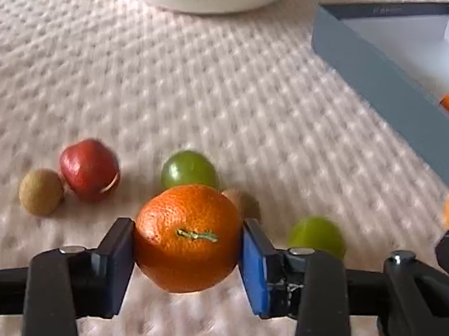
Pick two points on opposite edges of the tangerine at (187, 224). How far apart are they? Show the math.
Real size ≈ 3.5 cm
Edge pixels: (187, 185), (187, 292)
Apparent size = 292 - 185 = 107 px
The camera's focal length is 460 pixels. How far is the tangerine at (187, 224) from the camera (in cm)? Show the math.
Distance from the camera = focal length · real size / apparent size = 460 · 3.5 / 107 = 15.0 cm
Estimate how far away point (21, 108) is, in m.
0.30
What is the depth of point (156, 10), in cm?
45.3
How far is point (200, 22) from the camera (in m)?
0.43
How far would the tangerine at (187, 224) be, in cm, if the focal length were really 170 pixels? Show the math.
Distance from the camera = focal length · real size / apparent size = 170 · 3.5 / 107 = 5.6 cm
